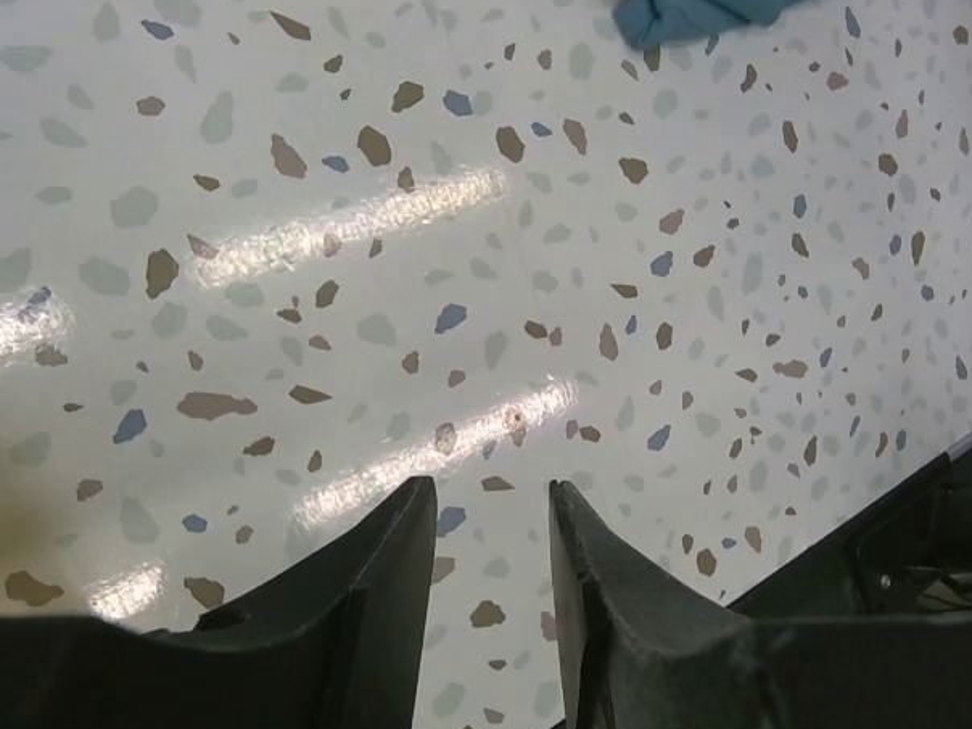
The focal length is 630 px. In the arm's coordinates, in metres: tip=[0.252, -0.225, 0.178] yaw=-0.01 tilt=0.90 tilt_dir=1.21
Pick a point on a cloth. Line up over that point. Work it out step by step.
Cloth: pixel (649, 18)
Where the gripper would land: (364, 430)
Error right in the picture: about 0.155 m
Error up in the picture: about 0.229 m
Picture right, in the arm's axes = (cos(yaw), sin(yaw)) = (cos(-0.01), sin(-0.01)) = (1.000, -0.010)
Picture up, in the arm's axes = (-sin(yaw), cos(yaw)) = (0.010, 1.000)
Move = error right * picture right + error up * picture up = 0.155 * (1.000, -0.010) + 0.229 * (0.010, 1.000) = (0.157, 0.227) m
New position = tip + move = (0.252, -0.225) + (0.157, 0.227) = (0.409, 0.002) m
Length of the move = sqrt(0.157^2 + 0.227^2) = 0.276 m
Lined up already (within 0.02 m)? 0.276 >= 0.02, so no
